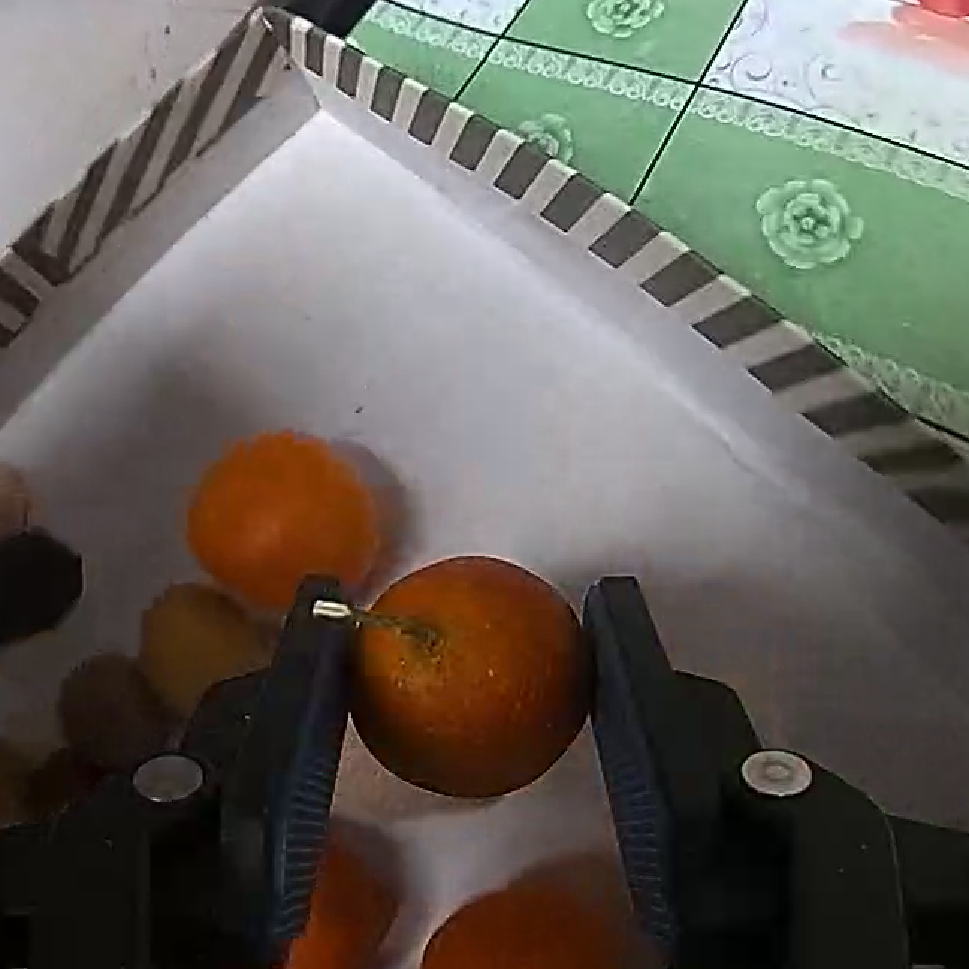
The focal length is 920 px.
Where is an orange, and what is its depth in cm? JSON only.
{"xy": [283, 513], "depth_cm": 15.1}
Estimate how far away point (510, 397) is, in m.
0.180
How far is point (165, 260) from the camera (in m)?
0.220
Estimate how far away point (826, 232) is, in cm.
18.2
